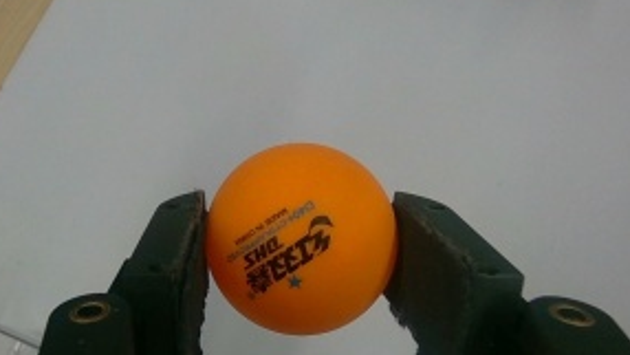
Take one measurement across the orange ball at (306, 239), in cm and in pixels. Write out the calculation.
Actual size ≈ 3.4 cm
Opposite edges: (205, 239), (395, 239)
Size in pixels = 395 - 205 = 190 px
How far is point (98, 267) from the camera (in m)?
0.308
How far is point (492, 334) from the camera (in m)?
0.066
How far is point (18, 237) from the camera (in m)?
0.329
